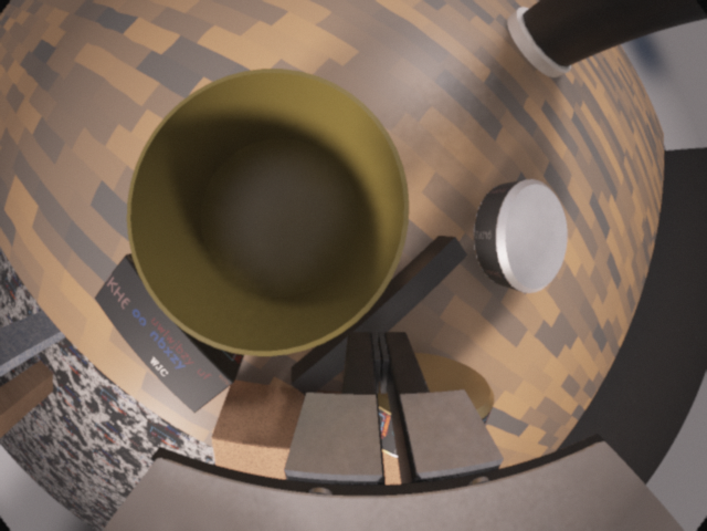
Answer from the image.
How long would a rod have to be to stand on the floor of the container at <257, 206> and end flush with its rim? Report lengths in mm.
77
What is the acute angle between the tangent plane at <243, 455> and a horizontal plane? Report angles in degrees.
0
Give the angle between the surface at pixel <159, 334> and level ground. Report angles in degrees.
0
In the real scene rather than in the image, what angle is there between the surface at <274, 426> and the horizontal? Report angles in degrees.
90
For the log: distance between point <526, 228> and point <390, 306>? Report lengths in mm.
110
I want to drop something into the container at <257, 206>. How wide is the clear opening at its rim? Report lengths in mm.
101
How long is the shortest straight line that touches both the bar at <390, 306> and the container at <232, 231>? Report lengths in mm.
28
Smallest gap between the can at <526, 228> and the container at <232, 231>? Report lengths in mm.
86
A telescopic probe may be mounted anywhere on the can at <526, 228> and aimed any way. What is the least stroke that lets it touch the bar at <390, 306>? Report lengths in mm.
20
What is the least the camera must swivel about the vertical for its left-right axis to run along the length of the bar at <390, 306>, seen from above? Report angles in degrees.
40
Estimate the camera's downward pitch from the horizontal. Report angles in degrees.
76
